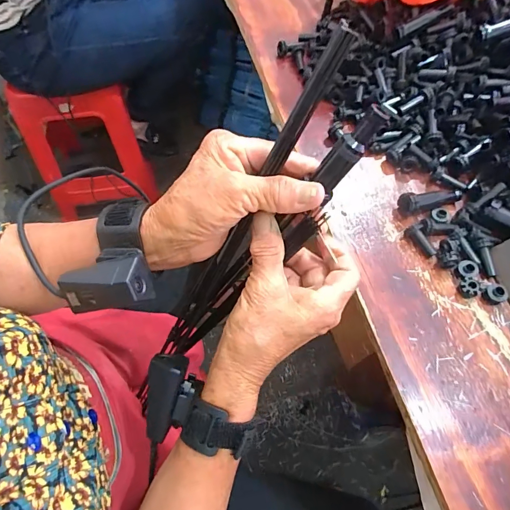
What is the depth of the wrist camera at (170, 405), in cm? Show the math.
Opposite edges: (161, 354), (157, 444)
True size ≈ 7.8 cm
Apparent size = sqrt((161 - 157)^2 + (444 - 354)^2) = 90 px
Focal length ≈ 360 px
Depth = focal length * true size / apparent size = 360 * 7.8 / 90 = 31.2 cm
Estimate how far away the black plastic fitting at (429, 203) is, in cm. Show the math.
Opposite edges: (397, 207), (461, 194)
True size ≈ 7.0 cm
Apparent size = sqrt((461 - 397)^2 + (207 - 194)^2) = 65 px
Depth = focal length * true size / apparent size = 360 * 7.0 / 65 = 38.8 cm
